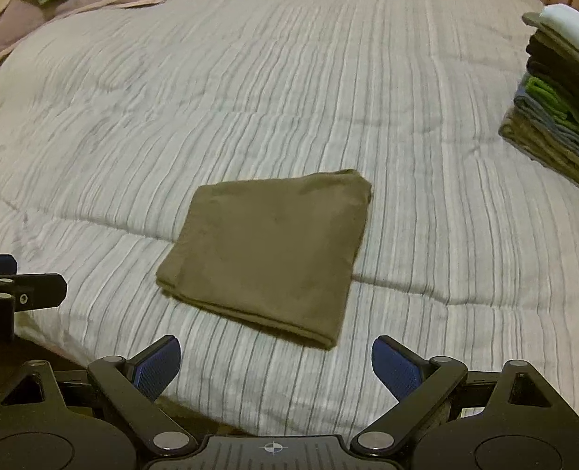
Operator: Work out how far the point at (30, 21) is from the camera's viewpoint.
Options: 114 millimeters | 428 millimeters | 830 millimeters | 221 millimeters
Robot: 830 millimeters
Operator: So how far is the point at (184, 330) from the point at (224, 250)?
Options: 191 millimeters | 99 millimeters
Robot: 99 millimeters
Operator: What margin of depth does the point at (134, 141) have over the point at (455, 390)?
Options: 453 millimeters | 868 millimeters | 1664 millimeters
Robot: 453 millimeters
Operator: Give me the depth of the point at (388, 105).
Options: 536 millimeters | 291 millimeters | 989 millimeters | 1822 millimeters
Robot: 536 millimeters
